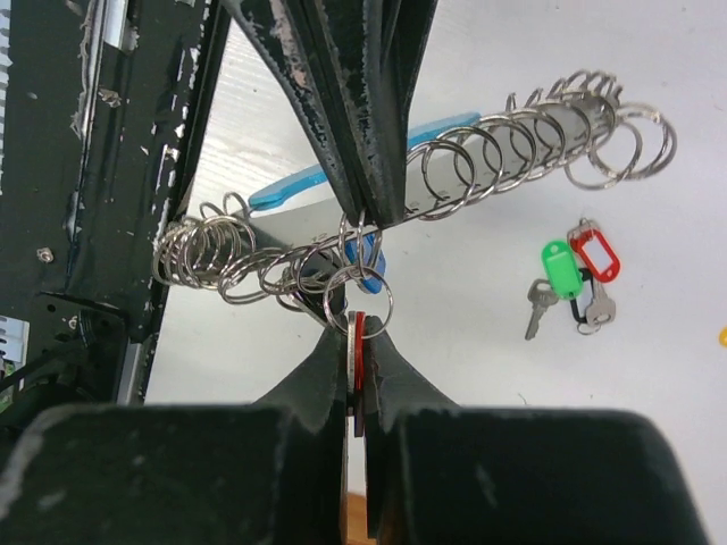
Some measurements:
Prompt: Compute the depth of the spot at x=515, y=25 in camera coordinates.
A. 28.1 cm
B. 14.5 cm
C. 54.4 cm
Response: A

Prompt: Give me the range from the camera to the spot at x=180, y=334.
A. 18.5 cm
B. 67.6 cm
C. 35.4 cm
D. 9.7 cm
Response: C

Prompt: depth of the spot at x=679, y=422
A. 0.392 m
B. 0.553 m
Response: A

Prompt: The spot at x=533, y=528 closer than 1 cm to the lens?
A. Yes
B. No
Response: B

